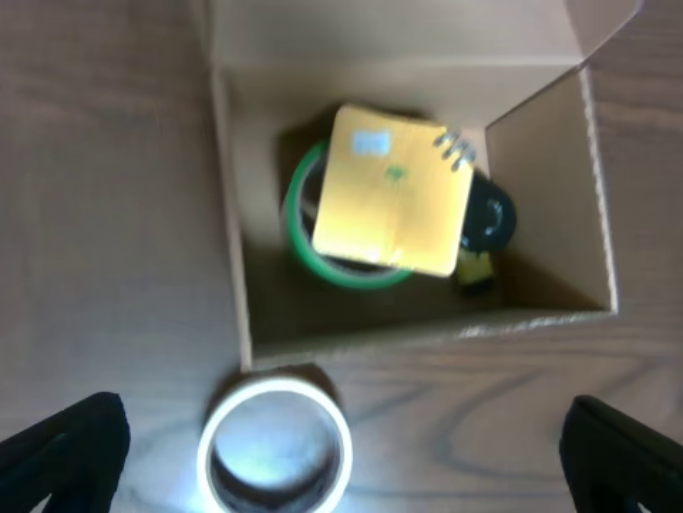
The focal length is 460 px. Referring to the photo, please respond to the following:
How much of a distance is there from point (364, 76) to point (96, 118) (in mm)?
168

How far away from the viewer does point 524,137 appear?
0.29 metres

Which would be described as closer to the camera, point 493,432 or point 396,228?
point 396,228

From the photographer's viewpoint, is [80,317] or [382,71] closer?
[382,71]

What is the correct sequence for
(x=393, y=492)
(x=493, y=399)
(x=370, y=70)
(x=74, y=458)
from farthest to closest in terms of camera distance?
(x=493, y=399), (x=393, y=492), (x=370, y=70), (x=74, y=458)

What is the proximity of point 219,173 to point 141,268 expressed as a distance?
7.6 cm

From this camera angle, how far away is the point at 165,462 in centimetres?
27.8

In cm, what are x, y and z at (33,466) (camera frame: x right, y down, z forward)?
(-4.6, 3.1, 6.8)

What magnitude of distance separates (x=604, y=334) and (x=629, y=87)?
0.20m

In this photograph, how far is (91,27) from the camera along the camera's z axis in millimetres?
283

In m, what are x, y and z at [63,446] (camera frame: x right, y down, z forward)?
(-0.046, 0.031, 0.075)

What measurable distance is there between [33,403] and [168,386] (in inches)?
2.94

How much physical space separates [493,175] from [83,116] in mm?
271

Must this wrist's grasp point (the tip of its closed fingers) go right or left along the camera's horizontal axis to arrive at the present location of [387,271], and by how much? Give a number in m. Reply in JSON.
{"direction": "right", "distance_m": 0.027}

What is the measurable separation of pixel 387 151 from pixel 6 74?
230mm

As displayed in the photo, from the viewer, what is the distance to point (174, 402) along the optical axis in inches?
11.05

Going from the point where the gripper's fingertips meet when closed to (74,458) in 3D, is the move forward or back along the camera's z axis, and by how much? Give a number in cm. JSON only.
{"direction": "back", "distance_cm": 1.7}

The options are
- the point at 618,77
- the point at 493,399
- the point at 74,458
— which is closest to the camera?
the point at 74,458

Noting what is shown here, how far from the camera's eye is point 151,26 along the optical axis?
291 millimetres

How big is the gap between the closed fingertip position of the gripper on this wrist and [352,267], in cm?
17.3

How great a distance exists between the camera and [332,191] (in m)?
0.24

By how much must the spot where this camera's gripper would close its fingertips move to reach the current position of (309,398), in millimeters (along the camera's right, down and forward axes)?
(-20, 57, 202)

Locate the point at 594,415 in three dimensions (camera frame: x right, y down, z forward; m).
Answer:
(0.047, 0.029, 0.085)

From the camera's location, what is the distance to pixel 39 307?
0.877 feet

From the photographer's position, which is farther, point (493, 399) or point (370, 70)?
point (493, 399)

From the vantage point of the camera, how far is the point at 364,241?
0.24m

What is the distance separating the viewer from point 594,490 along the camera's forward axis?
0.275 feet
